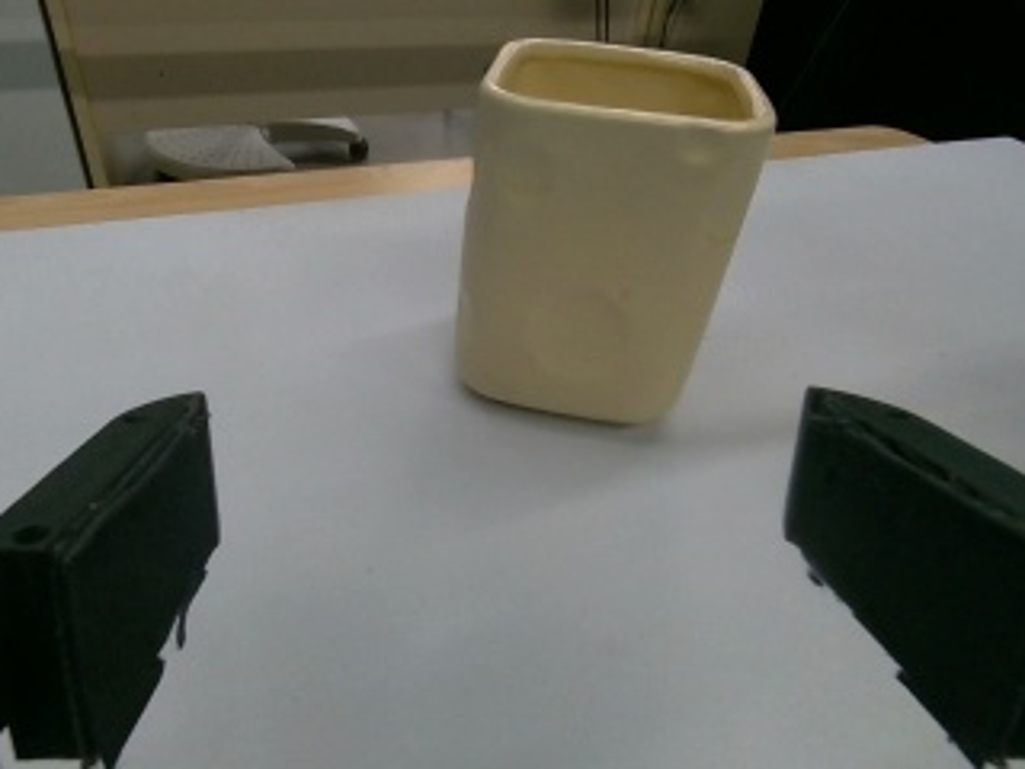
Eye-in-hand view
The width across the cup located at (623, 132) works out to 0.079 meters.
The real-world length of the cup located at (623, 132) comes to approximately 0.130 meters.
